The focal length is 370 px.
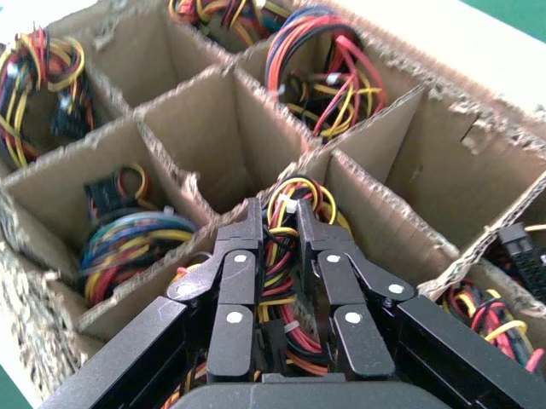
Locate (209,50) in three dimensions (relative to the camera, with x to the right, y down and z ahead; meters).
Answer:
(-0.045, -0.108, 0.259)

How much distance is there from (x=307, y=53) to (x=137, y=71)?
0.475 ft

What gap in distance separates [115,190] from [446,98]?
21.3 cm

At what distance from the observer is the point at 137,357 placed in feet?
0.254

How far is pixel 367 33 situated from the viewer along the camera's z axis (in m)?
0.255

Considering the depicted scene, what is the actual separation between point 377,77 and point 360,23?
49 millimetres

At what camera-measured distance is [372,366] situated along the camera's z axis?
0.076 meters

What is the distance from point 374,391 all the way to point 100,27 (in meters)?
0.297

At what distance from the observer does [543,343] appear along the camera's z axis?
16.9 cm

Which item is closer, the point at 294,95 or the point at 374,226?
the point at 374,226

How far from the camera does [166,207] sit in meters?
0.250

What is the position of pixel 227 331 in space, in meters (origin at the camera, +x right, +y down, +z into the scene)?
(-0.010, 0.029, 0.084)

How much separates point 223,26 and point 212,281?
0.218 meters

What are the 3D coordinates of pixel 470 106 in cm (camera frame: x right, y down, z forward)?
(11.5, -5.7, 22.3)

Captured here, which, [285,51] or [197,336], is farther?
[285,51]

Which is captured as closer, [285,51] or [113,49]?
[285,51]

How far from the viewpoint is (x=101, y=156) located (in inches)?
8.66

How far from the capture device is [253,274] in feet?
0.343

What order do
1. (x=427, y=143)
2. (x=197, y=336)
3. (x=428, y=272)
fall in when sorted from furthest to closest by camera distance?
(x=427, y=143)
(x=428, y=272)
(x=197, y=336)

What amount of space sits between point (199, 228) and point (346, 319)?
0.463 feet

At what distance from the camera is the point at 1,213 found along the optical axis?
0.592 ft

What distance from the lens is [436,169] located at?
10.48 inches

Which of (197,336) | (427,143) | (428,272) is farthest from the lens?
(427,143)
